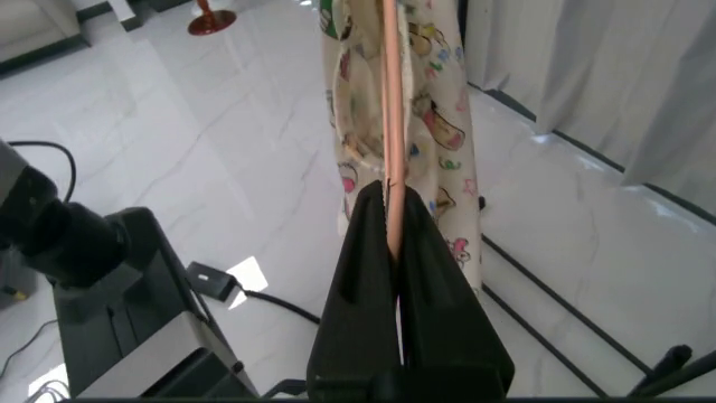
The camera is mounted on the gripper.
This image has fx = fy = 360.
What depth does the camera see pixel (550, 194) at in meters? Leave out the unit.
1.39

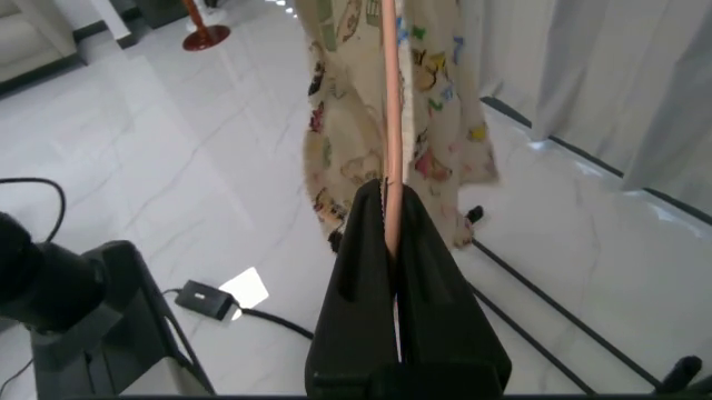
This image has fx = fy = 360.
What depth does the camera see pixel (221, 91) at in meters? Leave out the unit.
2.32

